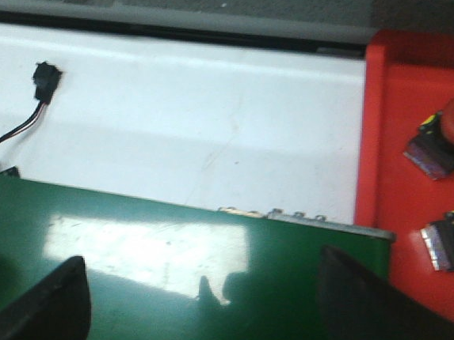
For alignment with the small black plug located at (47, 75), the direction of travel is left.
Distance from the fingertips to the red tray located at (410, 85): 0.31 m.
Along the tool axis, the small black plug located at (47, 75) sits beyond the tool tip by 0.29 m.
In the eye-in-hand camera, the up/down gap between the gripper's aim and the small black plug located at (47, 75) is 0.03 m up.
